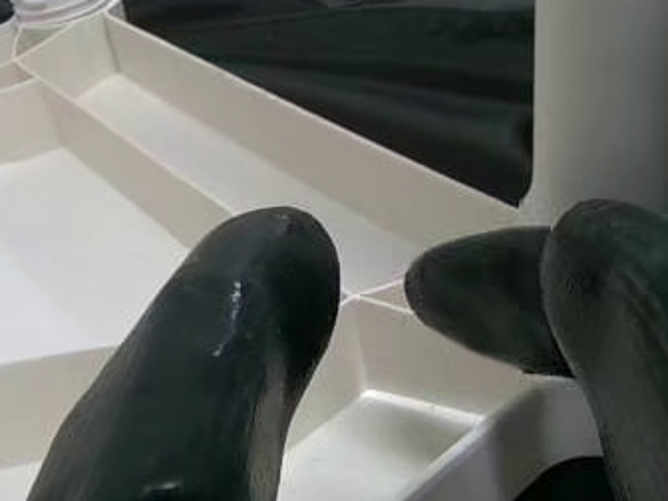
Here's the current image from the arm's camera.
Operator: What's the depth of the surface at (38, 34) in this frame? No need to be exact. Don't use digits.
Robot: Thirty-nine centimetres.
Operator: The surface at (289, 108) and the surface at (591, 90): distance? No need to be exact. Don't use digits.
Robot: Fifteen centimetres.
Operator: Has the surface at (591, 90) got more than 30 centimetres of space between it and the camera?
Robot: No.
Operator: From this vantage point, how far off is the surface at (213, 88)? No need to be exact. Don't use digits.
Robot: Thirty-two centimetres.
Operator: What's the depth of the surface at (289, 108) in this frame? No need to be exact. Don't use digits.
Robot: Twenty-eight centimetres.
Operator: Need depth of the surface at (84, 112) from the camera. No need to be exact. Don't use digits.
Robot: Thirty-two centimetres.
